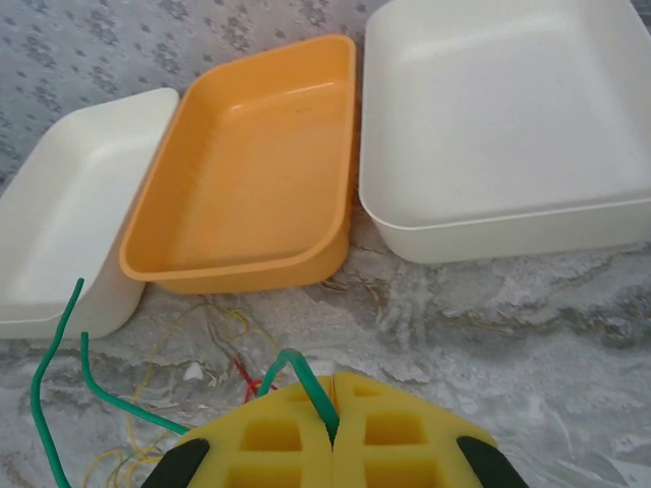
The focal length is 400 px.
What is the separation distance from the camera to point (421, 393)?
0.314 m

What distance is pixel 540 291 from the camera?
32.7cm

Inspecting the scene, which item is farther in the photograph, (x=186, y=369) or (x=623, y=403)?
(x=186, y=369)

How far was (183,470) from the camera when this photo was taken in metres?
0.057

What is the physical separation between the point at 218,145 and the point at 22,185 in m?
0.293

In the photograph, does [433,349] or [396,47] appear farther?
[396,47]

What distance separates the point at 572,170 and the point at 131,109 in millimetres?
597

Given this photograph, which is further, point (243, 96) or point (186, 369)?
point (243, 96)

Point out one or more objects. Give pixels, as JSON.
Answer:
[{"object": "green cable", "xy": [290, 358]}]

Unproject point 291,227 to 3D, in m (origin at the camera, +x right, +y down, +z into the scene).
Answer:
(-0.040, -0.019, 0.447)

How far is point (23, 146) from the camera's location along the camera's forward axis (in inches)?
28.77

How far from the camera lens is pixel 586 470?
0.257 metres

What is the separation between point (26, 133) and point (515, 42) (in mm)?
803

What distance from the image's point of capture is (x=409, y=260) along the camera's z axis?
14.53 inches

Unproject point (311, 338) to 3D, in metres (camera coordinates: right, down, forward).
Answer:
(-0.014, 0.087, 0.371)

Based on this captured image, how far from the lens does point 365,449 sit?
61mm

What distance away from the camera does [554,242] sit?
0.316 metres

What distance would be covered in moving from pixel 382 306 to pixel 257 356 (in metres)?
0.128
